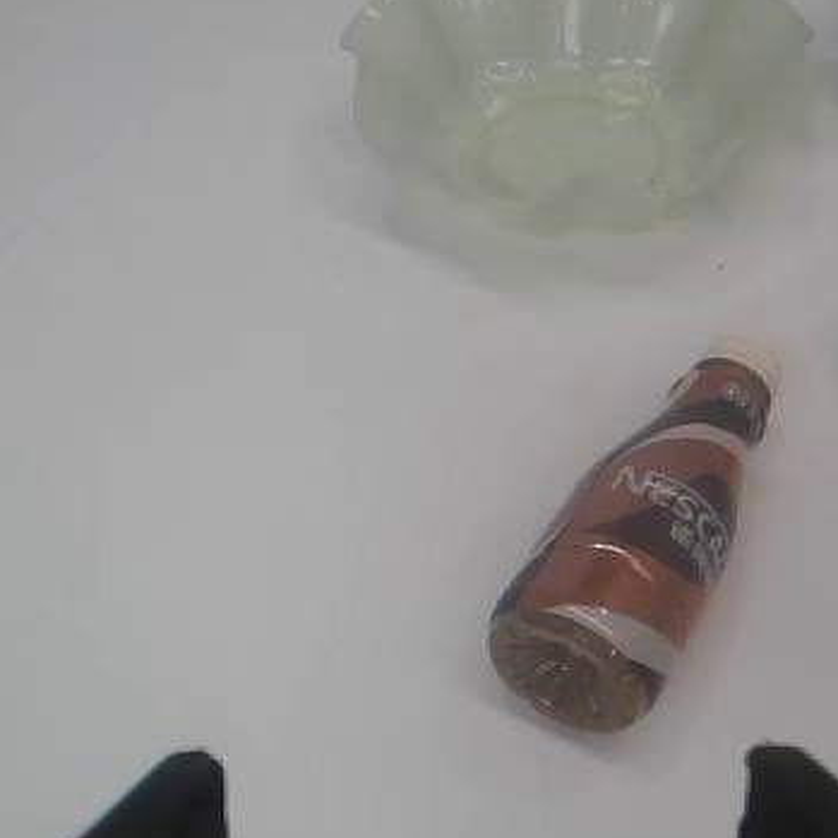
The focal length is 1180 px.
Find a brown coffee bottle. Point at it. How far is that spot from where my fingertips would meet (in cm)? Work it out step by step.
Where the fingertips would meet: at (484, 834), depth ~ 12.0 cm
Brown coffee bottle: at (594, 623), depth ~ 34.7 cm
Ahead = object depth - fingertip depth = 34.7 - 12.0 = 22.7 cm
Right of the fingertips ~ 3.7 cm
Down from the fingertips ~ -0.2 cm
Distance = sqrt(ahead**2 + right**2 + down**2) = sqrt(22.7**2 + 3.7**2 + (-0.2)**2) = 23.0 cm
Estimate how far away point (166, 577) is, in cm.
43.6
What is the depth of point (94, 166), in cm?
59.2
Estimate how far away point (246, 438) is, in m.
0.477
